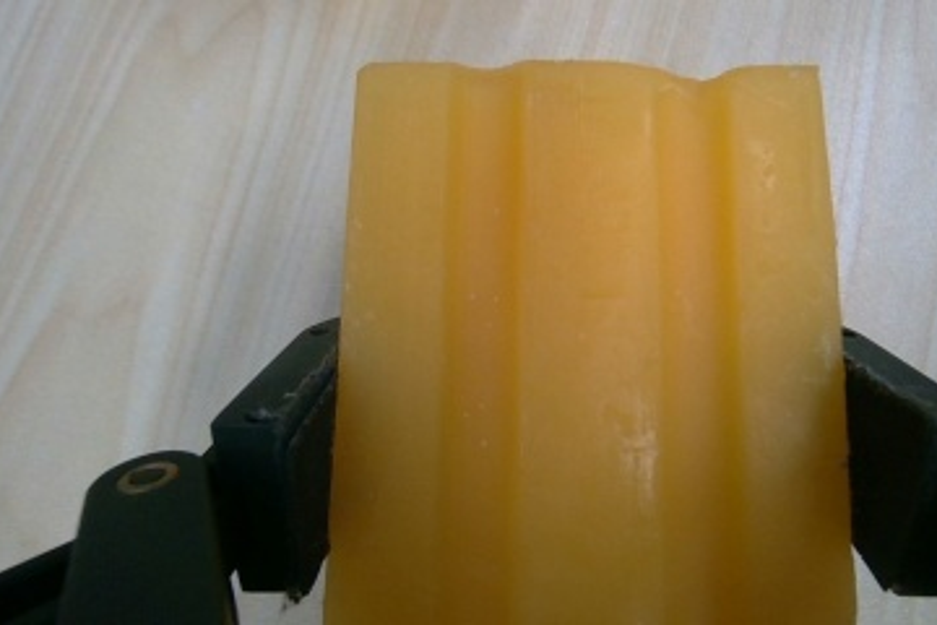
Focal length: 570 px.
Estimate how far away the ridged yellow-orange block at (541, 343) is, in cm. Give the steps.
Actual span: about 6.7 cm
Edge pixels: (342, 343), (839, 343)
Apparent span = 839 - 342 = 497 px
Distance = focal length * actual span / apparent span = 570 * 6.7 / 497 = 7.7 cm
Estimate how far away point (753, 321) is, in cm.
7.5
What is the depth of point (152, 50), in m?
0.14
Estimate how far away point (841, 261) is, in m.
0.13
